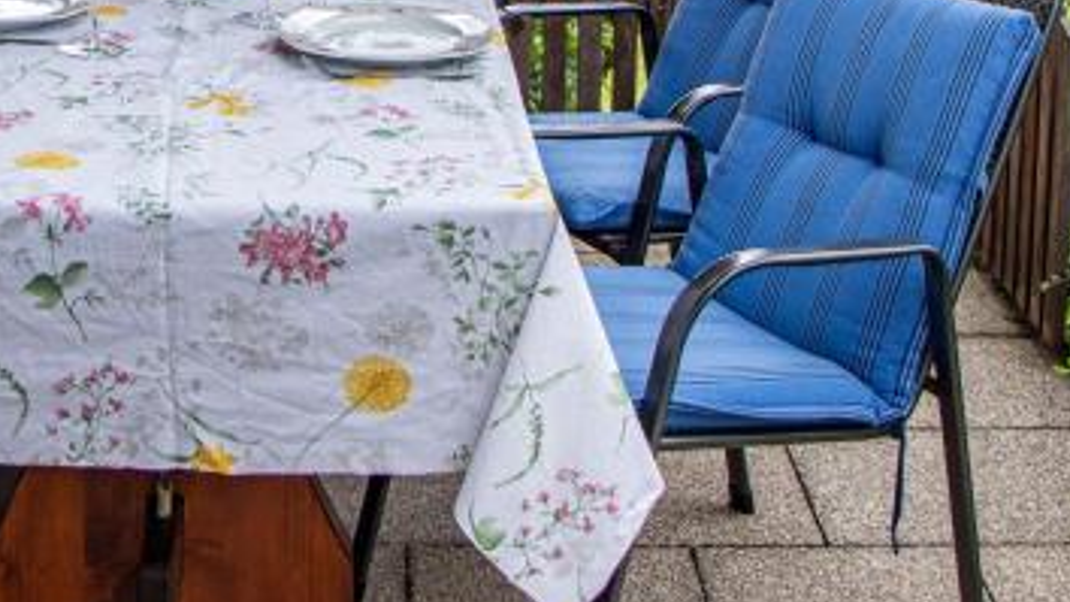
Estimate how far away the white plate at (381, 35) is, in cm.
344.5
